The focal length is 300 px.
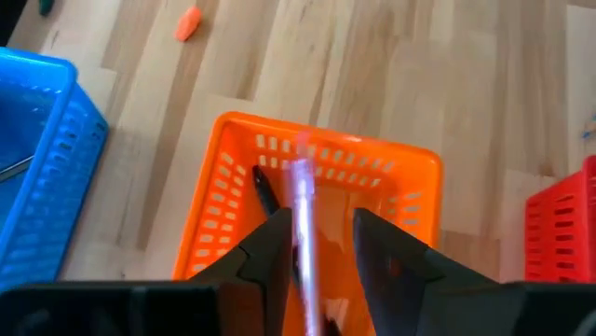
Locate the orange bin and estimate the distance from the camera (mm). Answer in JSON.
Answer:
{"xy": [233, 168], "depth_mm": 167}

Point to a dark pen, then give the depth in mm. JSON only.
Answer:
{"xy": [264, 189], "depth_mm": 183}

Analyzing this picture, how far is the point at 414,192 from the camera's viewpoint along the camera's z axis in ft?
0.51

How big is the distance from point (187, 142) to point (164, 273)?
8.5 cm

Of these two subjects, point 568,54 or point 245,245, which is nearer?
point 245,245

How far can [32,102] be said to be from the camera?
19.4 cm

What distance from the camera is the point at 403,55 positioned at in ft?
0.73

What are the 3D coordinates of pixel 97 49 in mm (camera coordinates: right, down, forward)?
(-149, -89, 219)

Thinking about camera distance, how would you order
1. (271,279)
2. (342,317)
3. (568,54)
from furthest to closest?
1. (568,54)
2. (342,317)
3. (271,279)

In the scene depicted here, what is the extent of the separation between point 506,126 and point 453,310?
0.21 meters

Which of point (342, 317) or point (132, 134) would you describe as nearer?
point (342, 317)

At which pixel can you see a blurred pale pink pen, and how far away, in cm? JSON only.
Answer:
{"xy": [303, 210], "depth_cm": 17.1}

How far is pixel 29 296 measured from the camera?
0.108 feet

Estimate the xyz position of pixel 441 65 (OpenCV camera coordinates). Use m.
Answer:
(0.104, -0.077, 0.221)

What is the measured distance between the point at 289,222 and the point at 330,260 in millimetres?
105

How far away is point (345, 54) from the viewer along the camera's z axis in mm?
221

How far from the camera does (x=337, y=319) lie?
17.9 cm

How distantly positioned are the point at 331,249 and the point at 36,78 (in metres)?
0.20

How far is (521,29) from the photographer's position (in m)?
0.23

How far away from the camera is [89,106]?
17.5 centimetres
